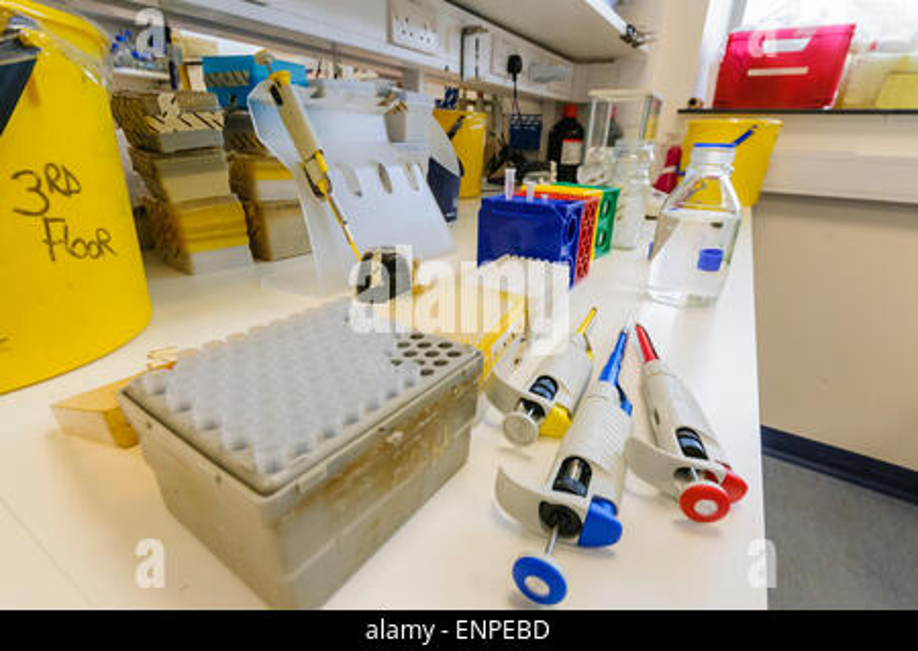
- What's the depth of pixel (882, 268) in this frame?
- 1.130 m
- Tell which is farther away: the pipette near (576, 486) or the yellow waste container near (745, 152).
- the yellow waste container
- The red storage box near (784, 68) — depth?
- 1.207 m
